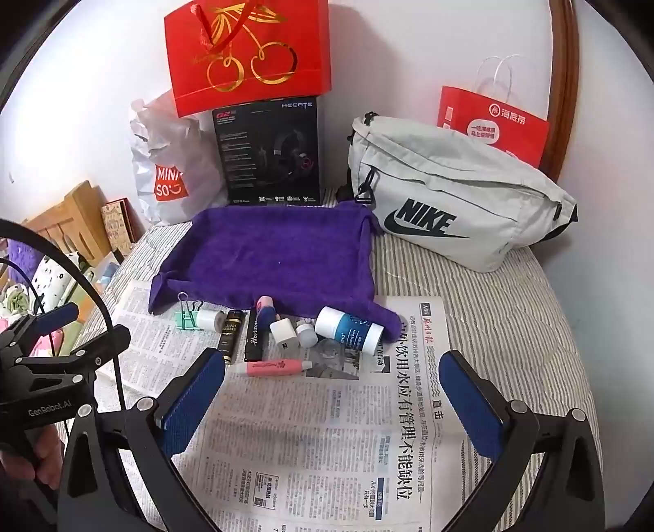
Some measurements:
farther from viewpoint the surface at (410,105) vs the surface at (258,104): the surface at (410,105)
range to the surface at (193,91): 32.7 cm
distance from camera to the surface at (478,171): 31.9 cm
